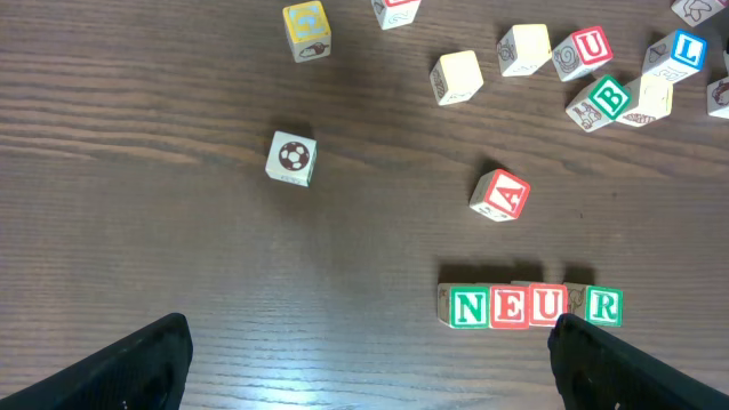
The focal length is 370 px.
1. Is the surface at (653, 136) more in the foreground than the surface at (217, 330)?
no
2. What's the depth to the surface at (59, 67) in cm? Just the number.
28.4
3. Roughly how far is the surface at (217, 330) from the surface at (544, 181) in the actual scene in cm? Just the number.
28.9
